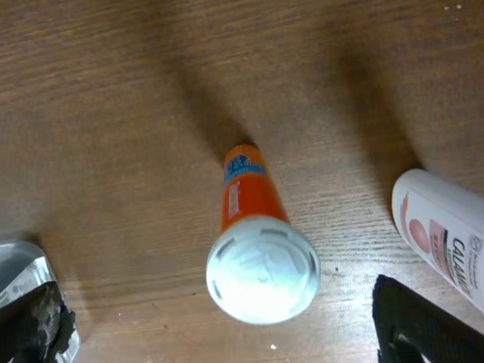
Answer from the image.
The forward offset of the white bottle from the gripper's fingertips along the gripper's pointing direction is 5.6 cm.
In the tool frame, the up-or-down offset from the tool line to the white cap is 0.8 cm up.
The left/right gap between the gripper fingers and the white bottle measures 12.3 cm to the right.
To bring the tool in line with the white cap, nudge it right.
